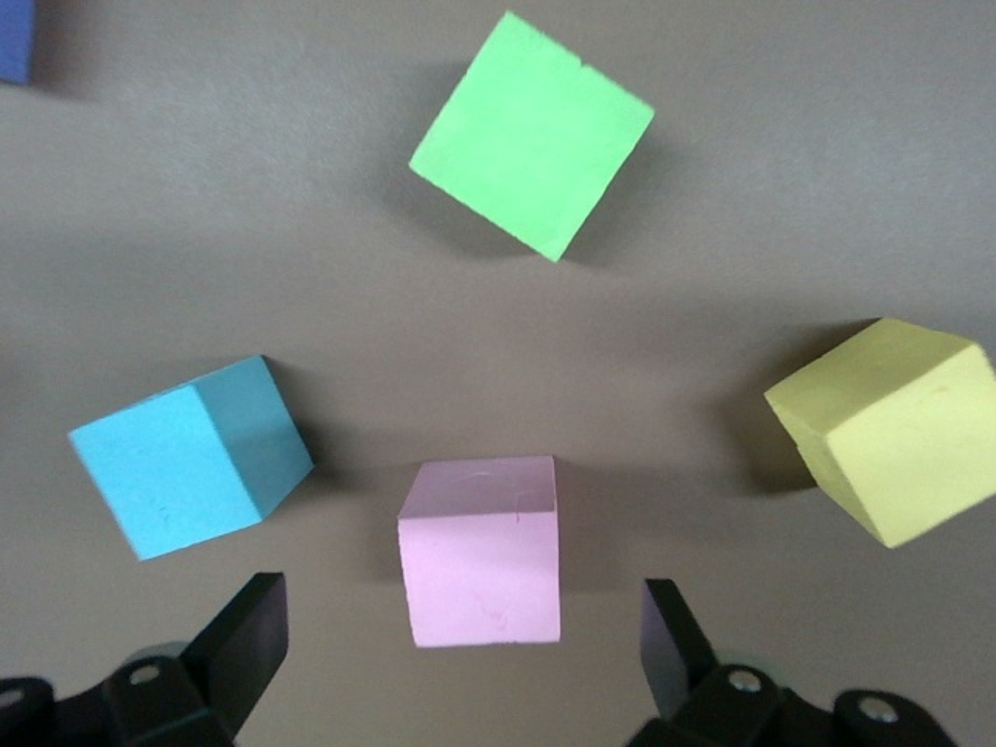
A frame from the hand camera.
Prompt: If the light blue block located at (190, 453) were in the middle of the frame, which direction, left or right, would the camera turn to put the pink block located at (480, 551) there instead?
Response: right

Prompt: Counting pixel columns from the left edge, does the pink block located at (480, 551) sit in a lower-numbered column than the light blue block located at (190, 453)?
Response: no

